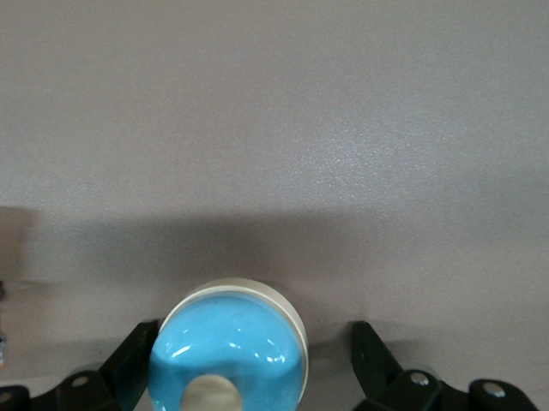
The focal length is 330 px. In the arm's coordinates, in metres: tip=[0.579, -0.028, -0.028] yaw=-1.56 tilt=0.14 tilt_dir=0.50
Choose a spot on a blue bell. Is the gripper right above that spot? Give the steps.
Blue bell: at (226, 350)
Spot straight below the gripper: (254, 327)
Offset right in the image ~ -0.004 m
Offset up in the image ~ 0.010 m, after correcting for the viewing angle (in raw pixels, the point is below the landing spot)
Image right, in the arm's axes = (cos(yaw), sin(yaw)) = (cos(-1.56), sin(-1.56)) = (0.011, -1.000)
Image up, in the arm's axes = (-sin(yaw), cos(yaw)) = (1.000, 0.011)
Move = offset right * image right + offset up * image up = -0.004 * (0.011, -1.000) + 0.010 * (1.000, 0.011) = (0.010, 0.004) m
New position = tip + move = (0.579, -0.028) + (0.010, 0.004) = (0.589, -0.024) m
Distance to move = sqrt(0.010**2 + 0.004**2) = 0.011 m
Lined up (within 0.02 m)? 0.011 < 0.02, so yes
